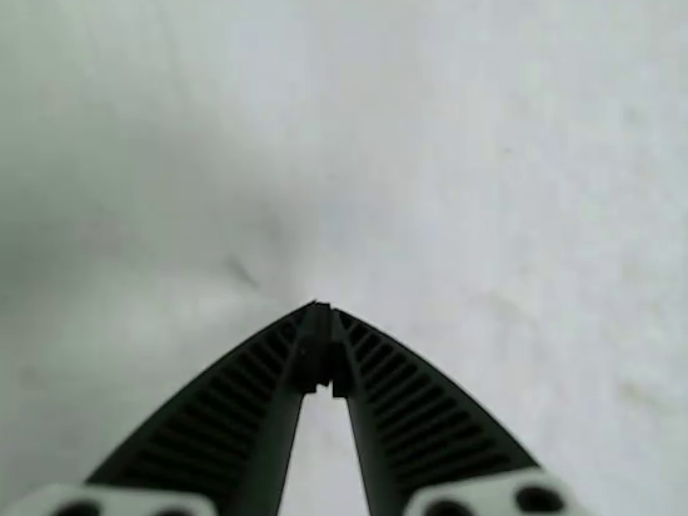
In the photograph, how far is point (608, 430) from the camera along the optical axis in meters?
0.15

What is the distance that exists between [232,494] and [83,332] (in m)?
0.08

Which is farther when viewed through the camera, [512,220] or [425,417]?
[512,220]

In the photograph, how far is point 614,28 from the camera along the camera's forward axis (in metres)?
0.11

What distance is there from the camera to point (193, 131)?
0.12 m

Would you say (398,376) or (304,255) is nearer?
(398,376)

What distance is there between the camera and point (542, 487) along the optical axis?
0.08 meters

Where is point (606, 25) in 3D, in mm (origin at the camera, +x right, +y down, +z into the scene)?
(52, -46, 110)

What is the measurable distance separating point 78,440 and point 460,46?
142 millimetres

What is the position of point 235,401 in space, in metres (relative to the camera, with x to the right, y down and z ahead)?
(-0.019, 0.025, 0.099)

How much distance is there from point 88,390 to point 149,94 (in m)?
0.08

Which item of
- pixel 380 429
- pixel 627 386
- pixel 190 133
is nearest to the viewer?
pixel 380 429

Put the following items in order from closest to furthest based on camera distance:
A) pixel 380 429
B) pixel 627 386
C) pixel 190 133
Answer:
1. pixel 380 429
2. pixel 190 133
3. pixel 627 386

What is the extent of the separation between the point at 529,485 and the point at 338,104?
0.08 meters

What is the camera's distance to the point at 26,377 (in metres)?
0.15

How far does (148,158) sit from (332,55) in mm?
46

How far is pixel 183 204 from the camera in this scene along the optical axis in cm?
12.9

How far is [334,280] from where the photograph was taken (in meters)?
0.14

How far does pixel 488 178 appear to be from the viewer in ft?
0.41

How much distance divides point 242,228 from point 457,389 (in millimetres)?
61

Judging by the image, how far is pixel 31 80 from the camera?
0.12m

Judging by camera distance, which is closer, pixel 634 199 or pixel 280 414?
pixel 280 414

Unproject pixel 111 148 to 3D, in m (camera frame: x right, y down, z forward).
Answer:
(-0.050, -0.024, 0.124)
